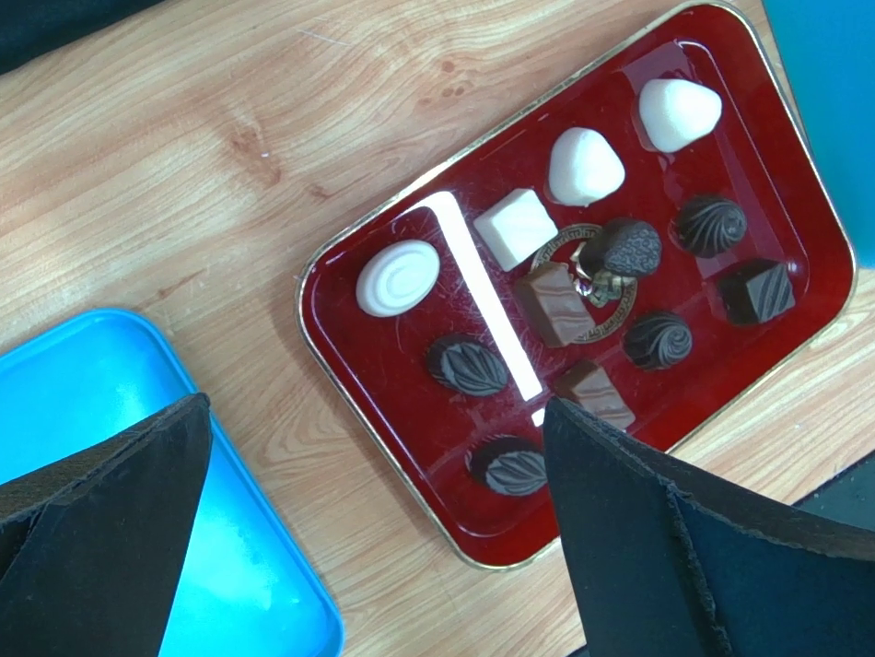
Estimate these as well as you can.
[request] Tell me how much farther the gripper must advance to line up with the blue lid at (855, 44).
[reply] 18.2cm
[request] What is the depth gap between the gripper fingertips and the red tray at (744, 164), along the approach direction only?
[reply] 16.7cm
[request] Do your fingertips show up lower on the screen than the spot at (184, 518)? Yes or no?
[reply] no
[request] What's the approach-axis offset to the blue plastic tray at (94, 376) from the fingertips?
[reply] 5.9cm
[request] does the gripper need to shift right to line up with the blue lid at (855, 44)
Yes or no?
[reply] yes
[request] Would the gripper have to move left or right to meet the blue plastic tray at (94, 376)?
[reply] left
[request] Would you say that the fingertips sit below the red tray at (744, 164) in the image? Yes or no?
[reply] yes
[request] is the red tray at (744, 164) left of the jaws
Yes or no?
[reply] no
